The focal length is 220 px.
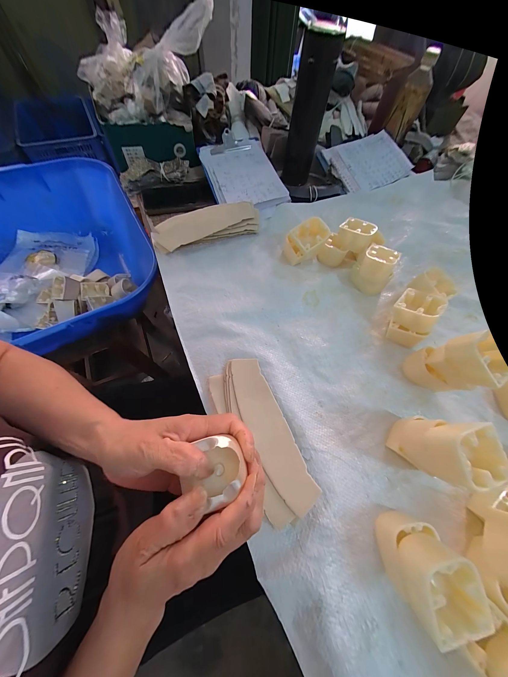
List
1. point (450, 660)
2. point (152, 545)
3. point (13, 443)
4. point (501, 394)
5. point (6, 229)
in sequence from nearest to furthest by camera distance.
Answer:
point (152, 545) < point (13, 443) < point (450, 660) < point (501, 394) < point (6, 229)

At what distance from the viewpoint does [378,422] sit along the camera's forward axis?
293 mm

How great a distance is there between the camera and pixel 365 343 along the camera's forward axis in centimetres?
34.7

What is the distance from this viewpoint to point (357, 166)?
55.6 cm

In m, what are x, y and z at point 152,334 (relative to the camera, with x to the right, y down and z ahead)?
(-0.493, -0.018, 1.083)

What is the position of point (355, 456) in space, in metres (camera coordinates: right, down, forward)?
(0.126, 0.145, 0.274)

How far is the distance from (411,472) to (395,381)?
0.12m

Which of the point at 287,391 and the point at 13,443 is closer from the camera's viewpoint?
the point at 13,443

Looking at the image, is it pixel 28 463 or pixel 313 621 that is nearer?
pixel 28 463

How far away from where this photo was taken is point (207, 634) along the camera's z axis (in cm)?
69.4

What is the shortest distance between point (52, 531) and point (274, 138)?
29.00 inches

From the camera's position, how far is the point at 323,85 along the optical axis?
0.41m

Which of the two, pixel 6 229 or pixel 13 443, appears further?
pixel 6 229

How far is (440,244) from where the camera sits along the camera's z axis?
46.7cm

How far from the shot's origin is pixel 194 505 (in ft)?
0.49

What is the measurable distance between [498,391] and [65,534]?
537mm

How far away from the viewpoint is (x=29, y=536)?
0.530ft

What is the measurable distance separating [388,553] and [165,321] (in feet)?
3.65

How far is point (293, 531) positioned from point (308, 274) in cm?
36.5

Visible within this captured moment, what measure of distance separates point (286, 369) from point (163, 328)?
923 millimetres

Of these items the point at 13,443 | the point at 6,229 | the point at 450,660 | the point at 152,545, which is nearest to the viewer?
the point at 152,545

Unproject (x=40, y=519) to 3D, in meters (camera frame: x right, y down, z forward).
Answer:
(-0.166, 0.141, 0.173)

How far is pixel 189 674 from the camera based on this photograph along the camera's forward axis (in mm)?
638
